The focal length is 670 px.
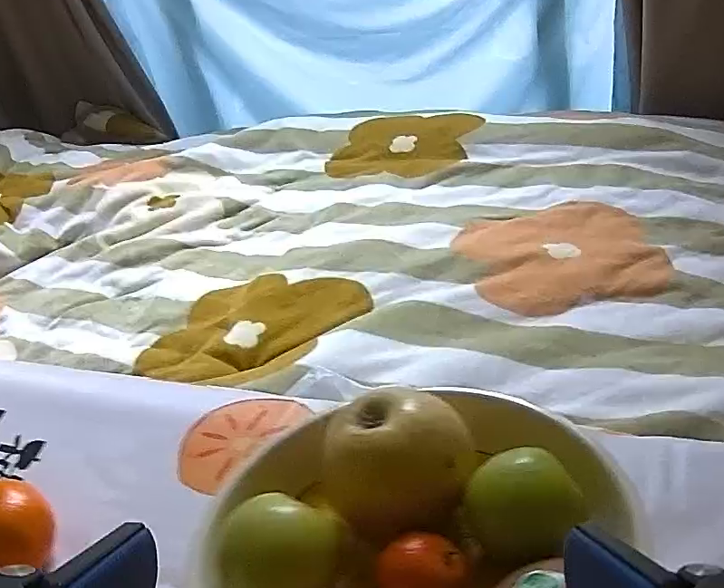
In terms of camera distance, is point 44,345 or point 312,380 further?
point 44,345

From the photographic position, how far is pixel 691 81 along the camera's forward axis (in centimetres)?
125.2

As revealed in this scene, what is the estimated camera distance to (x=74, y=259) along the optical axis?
1.126m

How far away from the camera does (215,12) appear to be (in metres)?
1.635

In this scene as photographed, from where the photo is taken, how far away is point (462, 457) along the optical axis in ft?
0.949

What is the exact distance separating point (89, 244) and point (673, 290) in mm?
952

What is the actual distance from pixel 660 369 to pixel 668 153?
546 millimetres

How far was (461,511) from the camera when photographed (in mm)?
285

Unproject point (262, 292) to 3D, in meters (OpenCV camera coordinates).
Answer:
(-0.132, -0.004, 0.890)

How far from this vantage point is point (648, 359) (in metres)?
0.666

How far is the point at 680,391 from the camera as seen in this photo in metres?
0.603

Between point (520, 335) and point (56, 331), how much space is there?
0.675m

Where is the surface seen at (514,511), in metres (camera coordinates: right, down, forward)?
(0.063, 0.089, 0.263)

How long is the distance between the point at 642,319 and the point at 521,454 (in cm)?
51.4

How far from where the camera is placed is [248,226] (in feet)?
3.624

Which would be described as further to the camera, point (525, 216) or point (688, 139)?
point (688, 139)

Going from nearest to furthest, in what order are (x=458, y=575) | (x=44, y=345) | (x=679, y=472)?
(x=458, y=575) → (x=679, y=472) → (x=44, y=345)

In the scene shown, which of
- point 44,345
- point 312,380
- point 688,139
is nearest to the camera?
point 312,380

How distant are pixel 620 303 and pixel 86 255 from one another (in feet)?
2.876

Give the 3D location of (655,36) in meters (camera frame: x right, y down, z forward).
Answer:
(0.597, -0.544, 1.229)

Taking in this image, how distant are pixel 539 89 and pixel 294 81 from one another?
0.615 m

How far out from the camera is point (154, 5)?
5.446ft
